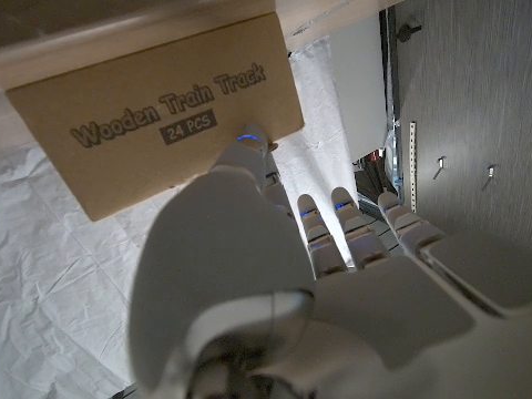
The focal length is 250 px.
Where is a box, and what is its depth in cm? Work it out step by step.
Position in the image: (134, 120)
Opposite edges: (49, 156), (293, 82)
Span in the image = √((293 - 49)² + (156 - 82)²) = 255 px
Real span ≈ 13.9 cm
Depth = focal length · real span / span in the image = 250 · 13.9 / 255 = 13.6 cm
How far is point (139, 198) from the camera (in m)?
0.142
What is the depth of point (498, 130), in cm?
128.2
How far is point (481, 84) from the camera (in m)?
1.264
